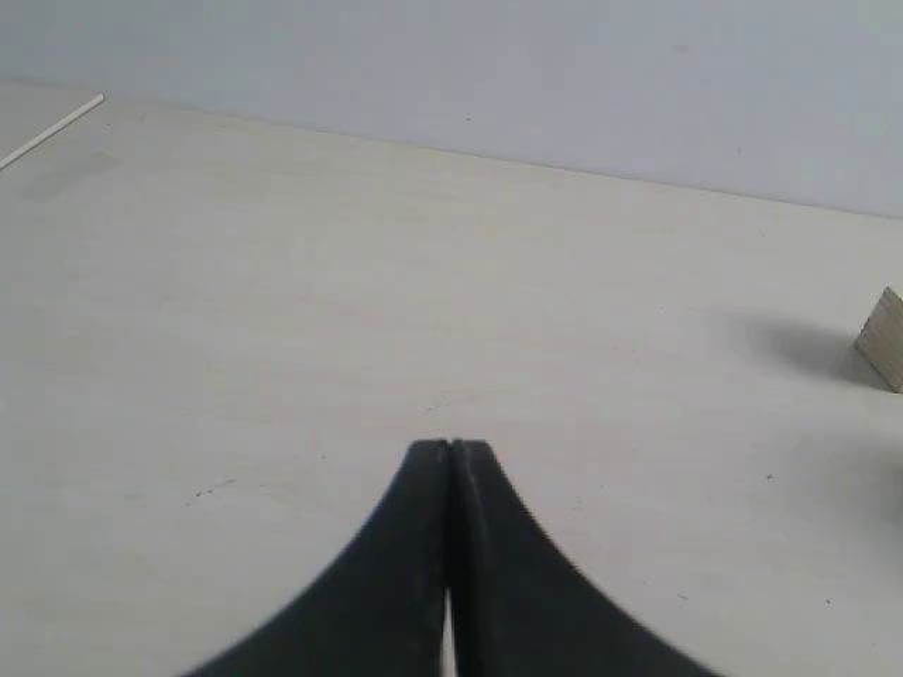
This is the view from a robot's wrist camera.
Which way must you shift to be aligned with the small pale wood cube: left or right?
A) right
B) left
A)
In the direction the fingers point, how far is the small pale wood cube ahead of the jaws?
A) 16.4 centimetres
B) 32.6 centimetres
B)
